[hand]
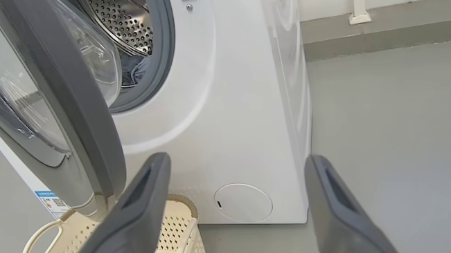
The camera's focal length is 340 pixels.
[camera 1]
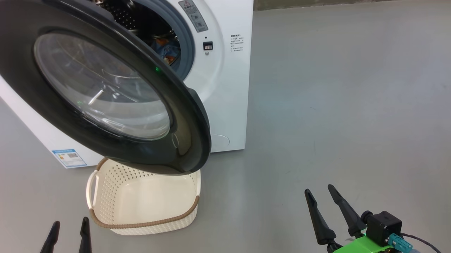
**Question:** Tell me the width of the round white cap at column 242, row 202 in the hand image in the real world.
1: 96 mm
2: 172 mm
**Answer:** 1

